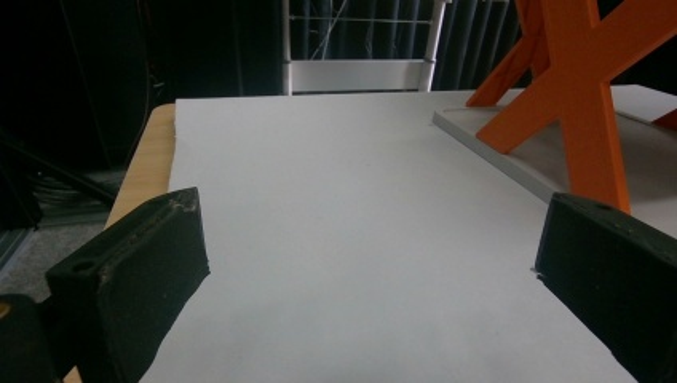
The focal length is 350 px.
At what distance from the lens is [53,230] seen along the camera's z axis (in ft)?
3.805

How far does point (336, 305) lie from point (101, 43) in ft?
4.894

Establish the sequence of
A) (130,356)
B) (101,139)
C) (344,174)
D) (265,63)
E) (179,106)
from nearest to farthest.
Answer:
(130,356) → (344,174) → (179,106) → (101,139) → (265,63)

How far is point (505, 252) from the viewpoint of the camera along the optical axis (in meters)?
0.200

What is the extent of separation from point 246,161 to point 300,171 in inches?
1.84

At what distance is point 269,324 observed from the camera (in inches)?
6.01

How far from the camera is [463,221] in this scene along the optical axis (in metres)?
0.225

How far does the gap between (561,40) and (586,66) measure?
26 mm

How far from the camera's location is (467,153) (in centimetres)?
31.3

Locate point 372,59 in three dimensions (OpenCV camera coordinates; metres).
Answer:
(0.193, -0.749, 1.961)

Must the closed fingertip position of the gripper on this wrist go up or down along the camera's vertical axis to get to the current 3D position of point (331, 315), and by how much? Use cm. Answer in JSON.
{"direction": "down", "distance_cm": 4.9}

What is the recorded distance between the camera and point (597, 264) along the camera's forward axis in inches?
3.00

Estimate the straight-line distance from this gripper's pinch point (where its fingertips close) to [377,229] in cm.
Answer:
10.3

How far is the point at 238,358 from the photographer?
139 mm

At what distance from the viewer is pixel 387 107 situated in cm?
41.5

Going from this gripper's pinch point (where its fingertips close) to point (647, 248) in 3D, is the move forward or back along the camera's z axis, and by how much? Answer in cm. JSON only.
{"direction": "back", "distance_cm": 4.7}

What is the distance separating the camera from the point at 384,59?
1989 millimetres

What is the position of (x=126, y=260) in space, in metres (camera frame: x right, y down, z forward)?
(-0.037, 0.012, 0.061)

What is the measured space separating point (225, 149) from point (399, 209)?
0.529 feet

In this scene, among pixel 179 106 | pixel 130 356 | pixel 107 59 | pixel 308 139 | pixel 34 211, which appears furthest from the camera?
pixel 107 59

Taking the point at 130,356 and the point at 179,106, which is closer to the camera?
the point at 130,356

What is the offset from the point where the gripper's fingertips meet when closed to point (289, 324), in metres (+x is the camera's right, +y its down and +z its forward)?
(-0.031, 0.051, 0.040)

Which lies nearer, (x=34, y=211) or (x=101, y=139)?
(x=34, y=211)

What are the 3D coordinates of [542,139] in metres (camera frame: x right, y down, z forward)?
(0.189, -0.049, 0.320)

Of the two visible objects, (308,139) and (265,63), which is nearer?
(308,139)

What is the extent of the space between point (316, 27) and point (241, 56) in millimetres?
456

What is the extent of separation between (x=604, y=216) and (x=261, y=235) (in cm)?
16.6
